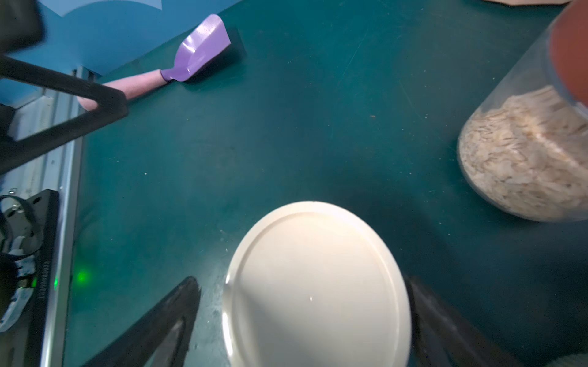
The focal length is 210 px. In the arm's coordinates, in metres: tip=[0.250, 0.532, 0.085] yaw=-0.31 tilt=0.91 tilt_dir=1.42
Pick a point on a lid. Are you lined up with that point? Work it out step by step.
Lid: pixel (318, 285)
Spot straight below the gripper: (295, 289)
Offset right in the image ≈ 0.012 m
Offset up in the image ≈ 0.002 m
Image right, in the arm's axes = (cos(yaw), sin(yaw)) = (cos(-0.31), sin(-0.31)) = (0.952, -0.305)
Image up, in the arm's axes = (-sin(yaw), cos(yaw)) = (0.305, 0.952)
Move = offset right × image right + offset up × image up = 0.012 × (0.952, -0.305) + 0.002 × (0.305, 0.952) = (0.012, -0.002) m
New position = tip + move = (0.250, 0.532) + (0.012, -0.002) = (0.262, 0.530) m
Length of the move = √(0.012² + (-0.002)²) = 0.012 m
Lined up (within 0.02 m)? 0.012 < 0.02, so yes
